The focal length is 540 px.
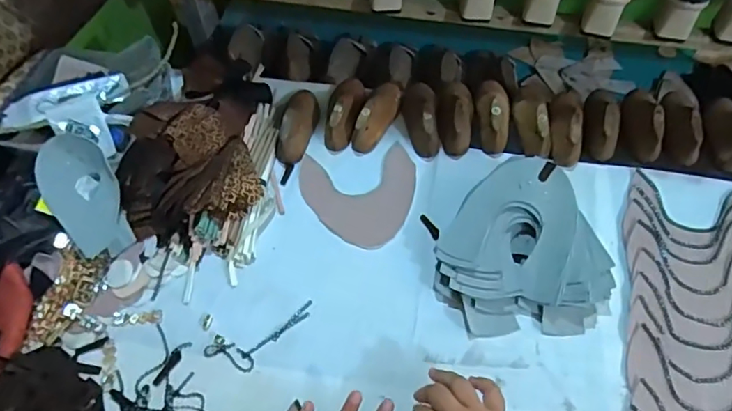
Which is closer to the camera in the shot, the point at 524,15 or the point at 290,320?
the point at 290,320

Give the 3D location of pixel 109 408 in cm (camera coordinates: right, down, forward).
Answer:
(-28.6, 22.7, 60.2)

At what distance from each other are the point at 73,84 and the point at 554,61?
86.8 cm

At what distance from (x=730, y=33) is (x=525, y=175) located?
378 millimetres

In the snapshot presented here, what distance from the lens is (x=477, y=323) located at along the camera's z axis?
2.123ft

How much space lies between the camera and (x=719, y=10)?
74.4cm

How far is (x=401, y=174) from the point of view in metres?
0.782

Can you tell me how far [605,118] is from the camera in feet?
2.491

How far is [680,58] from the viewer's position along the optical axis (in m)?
1.112

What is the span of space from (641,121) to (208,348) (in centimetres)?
66.3

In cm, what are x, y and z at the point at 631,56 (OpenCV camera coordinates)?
(54.6, -30.8, 111.0)

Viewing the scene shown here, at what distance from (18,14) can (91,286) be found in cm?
42.5

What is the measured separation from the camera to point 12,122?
0.754 m

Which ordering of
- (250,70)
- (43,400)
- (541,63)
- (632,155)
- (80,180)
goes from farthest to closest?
(541,63) > (250,70) > (632,155) > (80,180) > (43,400)

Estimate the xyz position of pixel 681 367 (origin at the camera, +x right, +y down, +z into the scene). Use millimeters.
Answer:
(362, 186, 619)

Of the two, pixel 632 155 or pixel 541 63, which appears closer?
pixel 632 155

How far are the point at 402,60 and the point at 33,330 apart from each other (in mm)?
690

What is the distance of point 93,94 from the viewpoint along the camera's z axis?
78.7 cm

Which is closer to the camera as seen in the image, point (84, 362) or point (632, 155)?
point (84, 362)

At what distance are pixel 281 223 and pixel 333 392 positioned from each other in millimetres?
240

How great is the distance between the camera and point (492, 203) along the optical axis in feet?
2.246

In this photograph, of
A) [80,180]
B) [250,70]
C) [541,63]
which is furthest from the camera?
[541,63]

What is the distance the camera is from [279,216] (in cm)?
74.4
